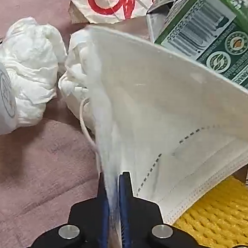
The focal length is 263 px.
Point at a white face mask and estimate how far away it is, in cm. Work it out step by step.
Location: (169, 114)
Edge pixels: (94, 136), (246, 89)
Size in pixels = √((246 - 94)² + (136 - 89)²) = 159 px
Real size ≈ 7.2 cm
Distance = focal length × real size / size in pixels = 263 × 7.2 / 159 = 11.9 cm
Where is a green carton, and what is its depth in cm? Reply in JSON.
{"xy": [237, 54], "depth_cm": 11.0}
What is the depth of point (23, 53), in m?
0.17
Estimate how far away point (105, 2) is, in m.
0.19
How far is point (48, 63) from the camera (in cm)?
17.0
